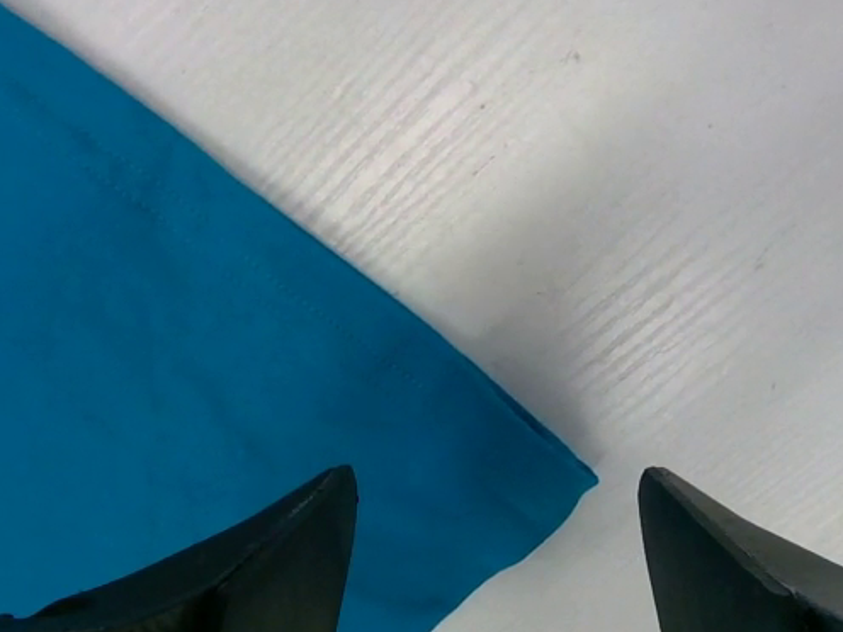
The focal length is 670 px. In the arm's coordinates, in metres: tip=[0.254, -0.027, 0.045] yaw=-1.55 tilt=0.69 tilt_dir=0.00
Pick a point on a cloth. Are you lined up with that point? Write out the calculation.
Cloth: at (167, 355)
Where the gripper would land if lowered straight down: (495, 445)
Error right in the picture ≈ -0.087 m
Error up in the picture ≈ 0.026 m
Picture right, in the arm's axes = (cos(yaw), sin(yaw)) = (cos(-1.55), sin(-1.55)) = (0.021, -1.000)
Picture up, in the arm's axes = (-sin(yaw), cos(yaw)) = (1.000, 0.021)
Move = error right · picture right + error up · picture up = -0.087 · (0.021, -1.000) + 0.026 · (1.000, 0.021) = (0.024, 0.088) m
Goal = tip + move = (0.254, -0.027) + (0.024, 0.088) = (0.278, 0.061) m
Length of the move = √(0.024² + 0.088²) = 0.091 m
Lined up (within 0.02 m)? 0.091 ≥ 0.02, so no
